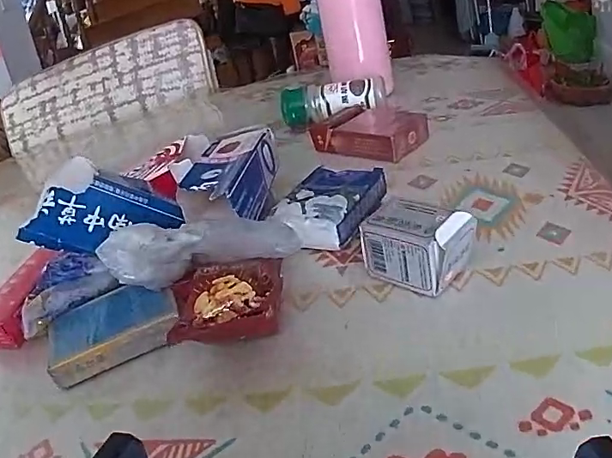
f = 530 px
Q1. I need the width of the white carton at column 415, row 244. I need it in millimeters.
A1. That'd be about 60 mm.

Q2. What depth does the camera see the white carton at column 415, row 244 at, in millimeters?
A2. Approximately 262 mm.

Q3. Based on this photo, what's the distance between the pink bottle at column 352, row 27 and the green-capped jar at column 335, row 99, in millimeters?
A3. It comes to 89 mm.

